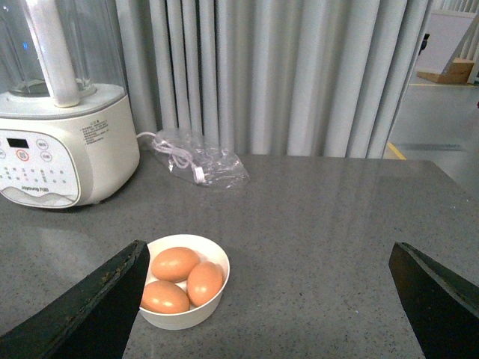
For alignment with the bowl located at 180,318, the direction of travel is left.
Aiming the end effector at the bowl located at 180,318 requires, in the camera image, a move down.
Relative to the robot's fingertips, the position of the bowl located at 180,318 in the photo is lower.
